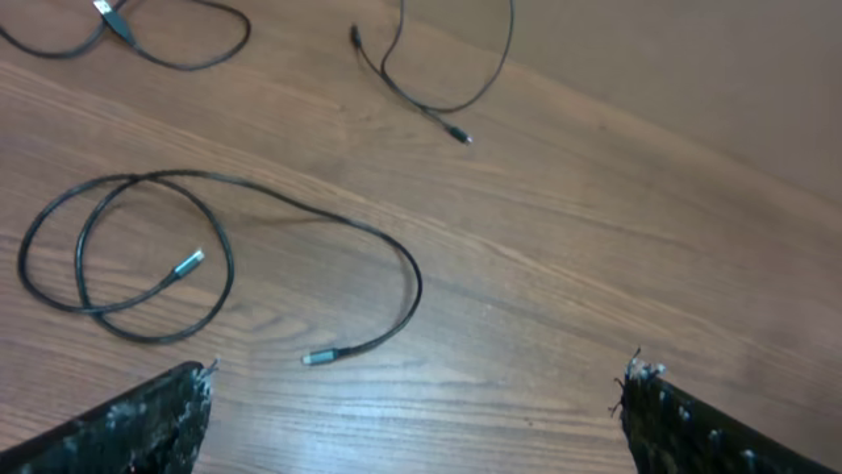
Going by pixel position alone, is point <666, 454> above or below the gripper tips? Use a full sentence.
Point <666, 454> appears below the gripper tips in the image.
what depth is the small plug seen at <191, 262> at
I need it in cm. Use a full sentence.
From the lens, the small plug seen at <191, 262> is about 38.4 cm away.
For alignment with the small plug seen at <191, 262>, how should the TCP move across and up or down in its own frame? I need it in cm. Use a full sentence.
To line the gripper up with the small plug seen at <191, 262> in its own frame, it should move 20.9 cm left and 11.7 cm down.
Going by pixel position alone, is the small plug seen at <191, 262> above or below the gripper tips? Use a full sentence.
In the frame, the small plug seen at <191, 262> is above the gripper tips.
